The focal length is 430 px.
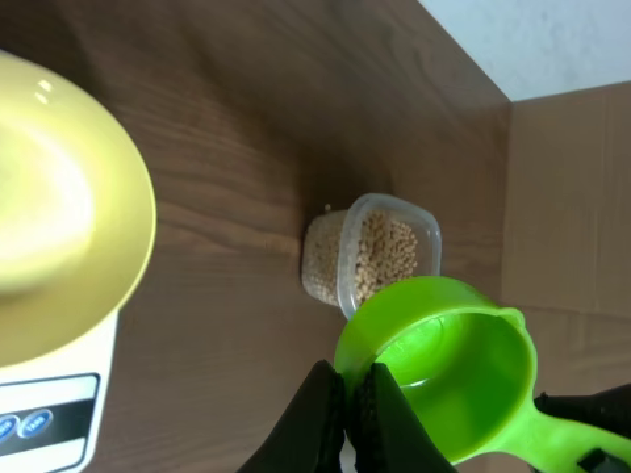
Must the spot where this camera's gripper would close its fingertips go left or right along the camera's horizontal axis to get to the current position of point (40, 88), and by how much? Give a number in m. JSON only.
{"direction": "left", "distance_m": 0.120}

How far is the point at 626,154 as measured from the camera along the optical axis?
2.296 ft

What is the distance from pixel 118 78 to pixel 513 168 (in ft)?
2.511

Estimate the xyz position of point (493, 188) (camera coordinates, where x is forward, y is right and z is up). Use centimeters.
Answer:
(79.2, 34.2, 9.2)

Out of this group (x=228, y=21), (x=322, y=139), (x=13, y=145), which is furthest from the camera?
(x=322, y=139)

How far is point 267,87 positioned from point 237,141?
60 mm

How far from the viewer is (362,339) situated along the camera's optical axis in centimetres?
9.1

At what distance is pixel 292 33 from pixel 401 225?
0.215m

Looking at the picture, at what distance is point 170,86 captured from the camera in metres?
0.308

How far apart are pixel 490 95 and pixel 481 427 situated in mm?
784

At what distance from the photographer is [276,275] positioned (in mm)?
387

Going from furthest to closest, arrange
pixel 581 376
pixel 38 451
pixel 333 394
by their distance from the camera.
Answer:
pixel 581 376, pixel 38 451, pixel 333 394

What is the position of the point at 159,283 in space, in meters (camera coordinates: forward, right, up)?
(0.307, -0.108, -0.033)

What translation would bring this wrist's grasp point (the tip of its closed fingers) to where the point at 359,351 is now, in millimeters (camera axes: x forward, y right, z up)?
(-6, 2, 10)

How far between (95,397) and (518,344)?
24.9 cm

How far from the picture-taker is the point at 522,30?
606mm

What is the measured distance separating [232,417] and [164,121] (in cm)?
23.7

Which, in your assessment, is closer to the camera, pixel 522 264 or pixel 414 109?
pixel 414 109

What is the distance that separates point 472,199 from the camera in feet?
2.353

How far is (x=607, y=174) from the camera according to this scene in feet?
2.349

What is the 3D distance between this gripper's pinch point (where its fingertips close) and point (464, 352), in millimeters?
36

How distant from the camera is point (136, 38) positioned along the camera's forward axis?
0.948 feet

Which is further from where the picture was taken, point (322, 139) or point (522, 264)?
point (522, 264)

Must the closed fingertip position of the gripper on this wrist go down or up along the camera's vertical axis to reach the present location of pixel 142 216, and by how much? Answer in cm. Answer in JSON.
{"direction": "up", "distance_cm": 4.4}

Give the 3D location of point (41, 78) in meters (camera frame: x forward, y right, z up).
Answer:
(0.179, -0.109, 0.063)

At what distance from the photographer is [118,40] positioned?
0.921 ft

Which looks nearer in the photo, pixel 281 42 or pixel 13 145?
pixel 13 145
